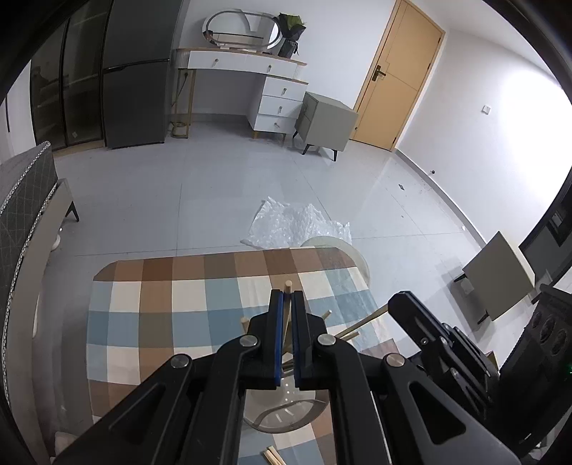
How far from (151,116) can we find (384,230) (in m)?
1.762

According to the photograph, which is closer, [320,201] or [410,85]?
[320,201]

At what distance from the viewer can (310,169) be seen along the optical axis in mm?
1570

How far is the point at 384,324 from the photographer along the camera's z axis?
0.423 meters

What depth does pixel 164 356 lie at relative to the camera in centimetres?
27.8

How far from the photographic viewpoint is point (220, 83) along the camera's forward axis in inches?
60.56

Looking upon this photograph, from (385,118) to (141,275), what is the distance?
9.851 ft

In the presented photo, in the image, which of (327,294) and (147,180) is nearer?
(327,294)

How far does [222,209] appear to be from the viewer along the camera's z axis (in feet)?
3.435

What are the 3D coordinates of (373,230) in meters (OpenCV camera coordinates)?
(0.530, -0.079, 1.252)

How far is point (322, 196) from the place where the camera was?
53.31 inches

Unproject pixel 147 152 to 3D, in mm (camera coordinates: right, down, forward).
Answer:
(-957, -634, 1222)

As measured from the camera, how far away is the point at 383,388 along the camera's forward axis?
2.37 inches

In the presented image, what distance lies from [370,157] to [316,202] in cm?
138.5

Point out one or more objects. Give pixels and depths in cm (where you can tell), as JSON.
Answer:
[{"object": "pale wooden peg rack", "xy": [286, 288]}, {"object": "table", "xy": [161, 303], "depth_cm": 33.4}]

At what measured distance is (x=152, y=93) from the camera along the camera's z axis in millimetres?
1008

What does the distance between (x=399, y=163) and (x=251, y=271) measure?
2.783 metres

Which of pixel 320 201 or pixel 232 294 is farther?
pixel 320 201
